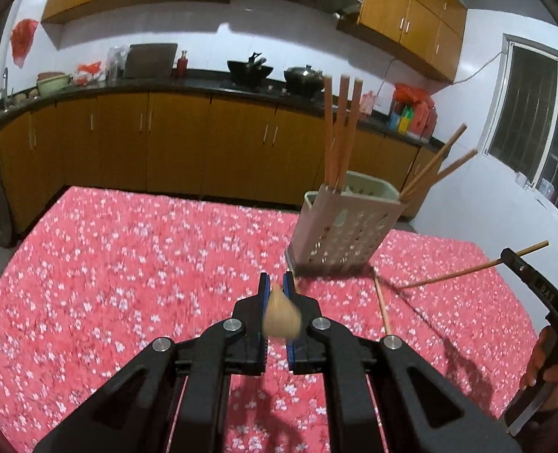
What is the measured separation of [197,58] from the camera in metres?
1.342

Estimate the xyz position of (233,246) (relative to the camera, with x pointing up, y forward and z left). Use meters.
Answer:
(-0.031, 0.344, 0.069)

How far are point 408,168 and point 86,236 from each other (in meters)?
1.988

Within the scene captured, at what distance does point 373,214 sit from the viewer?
0.913 ft

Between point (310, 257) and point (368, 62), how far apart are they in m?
2.085

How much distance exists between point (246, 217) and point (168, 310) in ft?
0.731

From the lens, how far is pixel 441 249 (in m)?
0.515

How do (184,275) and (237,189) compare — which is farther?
(237,189)

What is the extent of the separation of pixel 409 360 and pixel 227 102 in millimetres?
1351

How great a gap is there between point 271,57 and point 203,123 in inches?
34.08

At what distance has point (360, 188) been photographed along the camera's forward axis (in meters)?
0.317

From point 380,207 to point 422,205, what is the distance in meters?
2.076

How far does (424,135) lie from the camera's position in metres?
1.695

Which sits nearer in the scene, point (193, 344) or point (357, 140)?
point (193, 344)

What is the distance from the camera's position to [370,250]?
0.331m

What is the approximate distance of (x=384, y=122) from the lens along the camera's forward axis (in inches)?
70.93

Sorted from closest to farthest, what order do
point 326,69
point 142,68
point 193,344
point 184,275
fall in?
point 193,344 → point 184,275 → point 142,68 → point 326,69

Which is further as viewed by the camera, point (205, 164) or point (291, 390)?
point (205, 164)

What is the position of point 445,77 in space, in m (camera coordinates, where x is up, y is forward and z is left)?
(1.352, 1.346, -1.535)

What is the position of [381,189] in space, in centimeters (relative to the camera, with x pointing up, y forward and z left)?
(5.4, 31.6, -15.4)

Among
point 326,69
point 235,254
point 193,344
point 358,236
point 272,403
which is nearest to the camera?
point 193,344

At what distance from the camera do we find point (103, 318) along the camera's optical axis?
0.186 meters

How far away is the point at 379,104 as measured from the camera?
1812 mm
